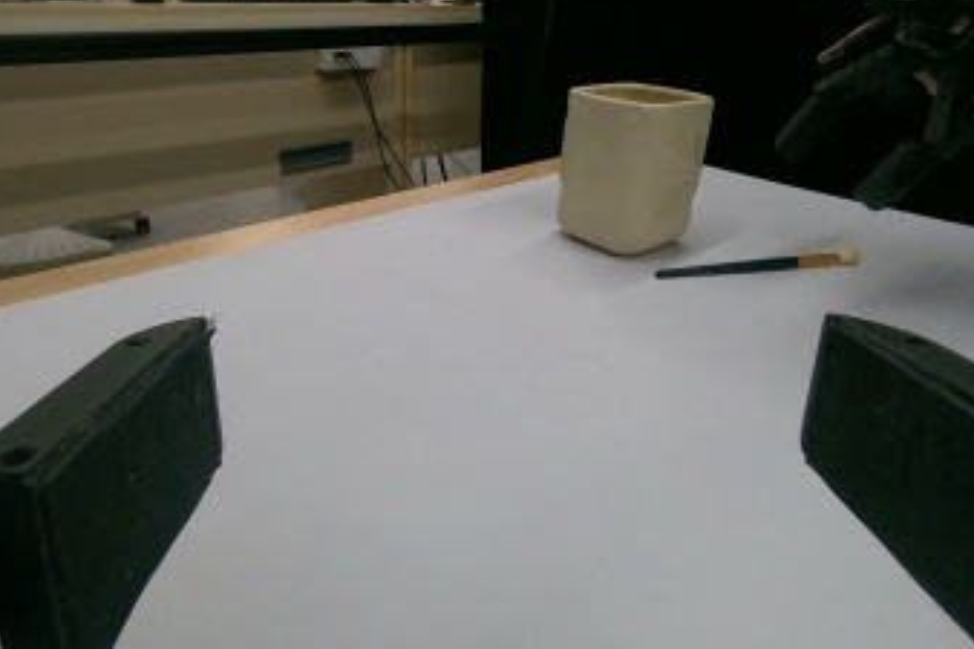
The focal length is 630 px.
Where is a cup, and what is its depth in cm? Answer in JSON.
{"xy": [638, 125], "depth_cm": 40.3}
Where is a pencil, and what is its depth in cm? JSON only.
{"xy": [851, 255], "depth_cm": 45.2}
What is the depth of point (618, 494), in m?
0.241
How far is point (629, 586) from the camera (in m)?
0.203
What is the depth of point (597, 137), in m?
0.423
